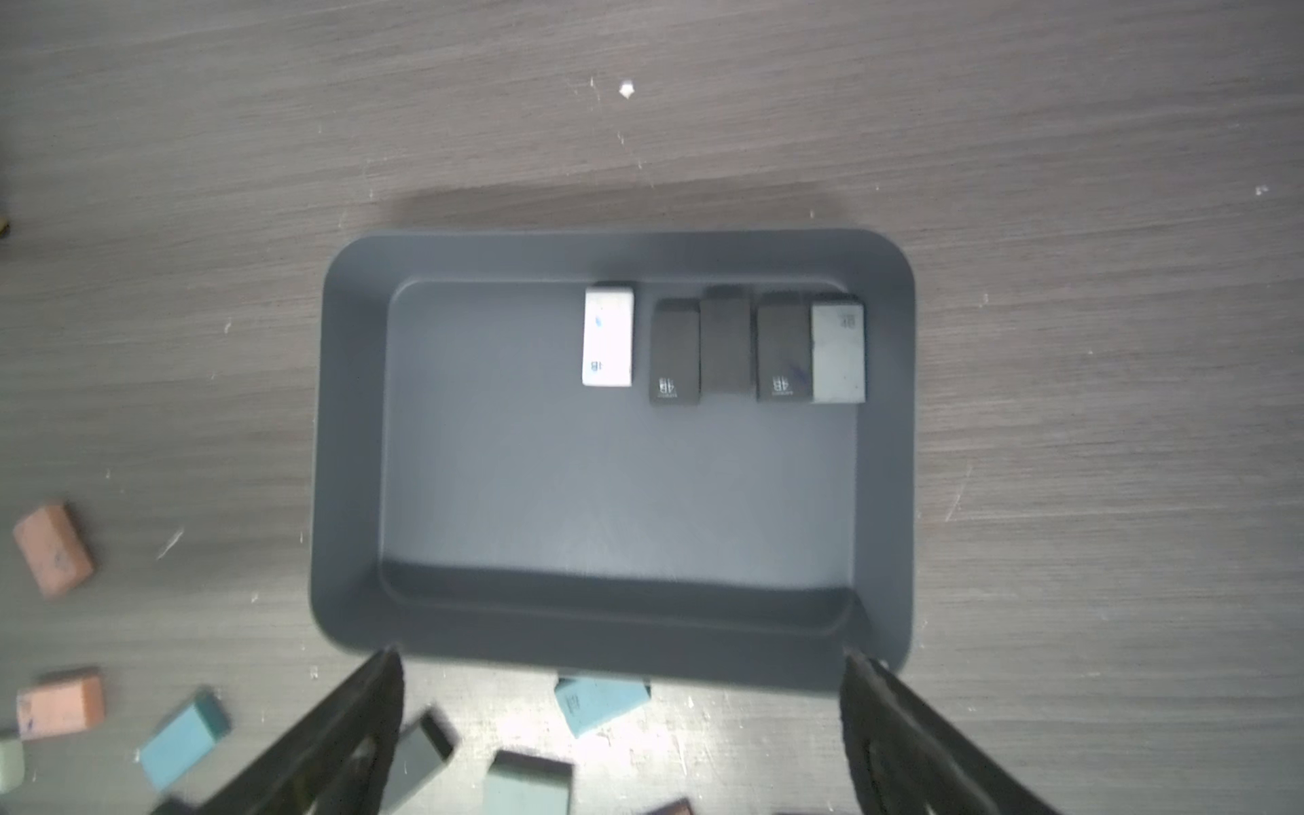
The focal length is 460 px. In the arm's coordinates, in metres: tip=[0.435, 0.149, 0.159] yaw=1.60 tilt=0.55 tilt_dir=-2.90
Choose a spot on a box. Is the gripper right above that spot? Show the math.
Box: at (600, 488)
Spot straight below the gripper: (668, 536)
Error right in the image ≈ -0.036 m
Error up in the image ≈ 0.022 m
Image right, in the arm's axes = (cos(yaw), sin(yaw)) = (cos(1.60), sin(1.60)) = (-0.029, 1.000)
Image up, in the arm's axes = (-sin(yaw), cos(yaw)) = (-1.000, -0.029)
Move = error right × image right + error up × image up = -0.036 × (-0.029, 1.000) + 0.022 × (-1.000, -0.029) = (-0.021, -0.037) m
Goal = tip + move = (0.435, 0.149) + (-0.021, -0.037) = (0.414, 0.112) m
Distance to move = √((-0.021)² + (-0.037)²) = 0.043 m
Lined up (within 0.02 m)? 0.043 ≥ 0.02, so no
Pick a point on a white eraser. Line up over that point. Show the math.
White eraser: at (606, 337)
Spot straight below the gripper: (668, 536)
Error right in the image ≈ -0.031 m
Error up in the image ≈ 0.095 m
Image right, in the arm's axes = (cos(yaw), sin(yaw)) = (cos(1.60), sin(1.60)) = (-0.029, 1.000)
Image up, in the arm's axes = (-sin(yaw), cos(yaw)) = (-1.000, -0.029)
Move = error right × image right + error up × image up = -0.031 × (-0.029, 1.000) + 0.095 × (-1.000, -0.029) = (-0.094, -0.034) m
Goal = tip + move = (0.435, 0.149) + (-0.094, -0.034) = (0.341, 0.115) m
Distance to move = √((-0.094)² + (-0.034)²) = 0.100 m
Already lined up (within 0.02 m)? 0.100 ≥ 0.02, so no
